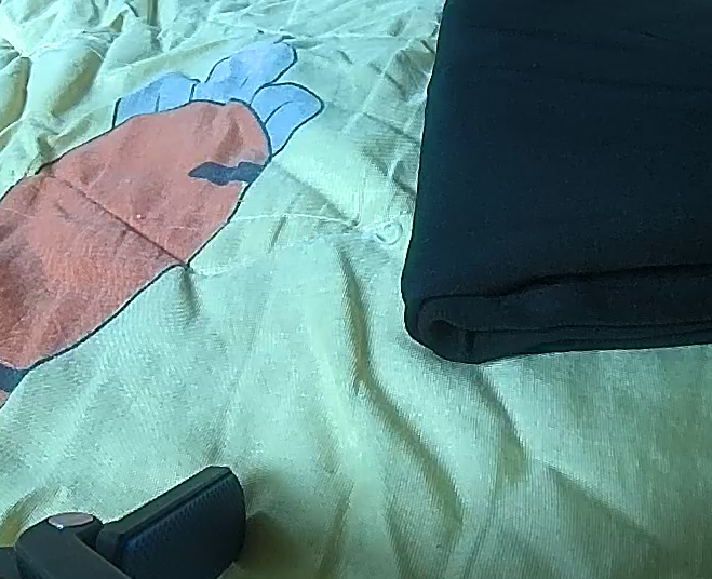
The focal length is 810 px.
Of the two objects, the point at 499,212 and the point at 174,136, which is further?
the point at 174,136

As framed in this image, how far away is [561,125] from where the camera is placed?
21.0 cm

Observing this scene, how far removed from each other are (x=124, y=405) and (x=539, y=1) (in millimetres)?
207

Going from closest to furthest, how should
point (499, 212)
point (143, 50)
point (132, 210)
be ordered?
point (499, 212) < point (132, 210) < point (143, 50)

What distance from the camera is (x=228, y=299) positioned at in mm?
205

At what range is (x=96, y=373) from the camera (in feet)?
0.622

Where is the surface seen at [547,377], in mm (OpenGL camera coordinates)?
(41, -19, -170)

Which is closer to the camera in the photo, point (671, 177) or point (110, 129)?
point (671, 177)

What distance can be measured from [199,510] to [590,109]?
6.05 inches

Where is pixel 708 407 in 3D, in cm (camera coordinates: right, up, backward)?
(7.3, -2.5, -15.6)

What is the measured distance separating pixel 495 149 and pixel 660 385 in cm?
7.5

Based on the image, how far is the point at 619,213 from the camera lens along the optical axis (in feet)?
0.558

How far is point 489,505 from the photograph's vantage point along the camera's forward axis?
5.75 inches

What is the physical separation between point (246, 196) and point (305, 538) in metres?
0.122

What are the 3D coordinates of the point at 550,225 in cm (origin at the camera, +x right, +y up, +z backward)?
(4.2, 1.4, -17.1)

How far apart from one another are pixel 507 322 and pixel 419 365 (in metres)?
0.022

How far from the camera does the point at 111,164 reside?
0.271m

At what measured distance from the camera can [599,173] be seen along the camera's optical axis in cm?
18.7

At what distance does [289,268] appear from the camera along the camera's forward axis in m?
0.211

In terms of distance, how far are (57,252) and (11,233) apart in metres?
0.028

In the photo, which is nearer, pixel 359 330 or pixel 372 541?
pixel 372 541

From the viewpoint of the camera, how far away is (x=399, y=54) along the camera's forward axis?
0.302 meters

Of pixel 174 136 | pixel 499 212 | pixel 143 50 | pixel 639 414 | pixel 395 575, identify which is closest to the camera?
pixel 395 575
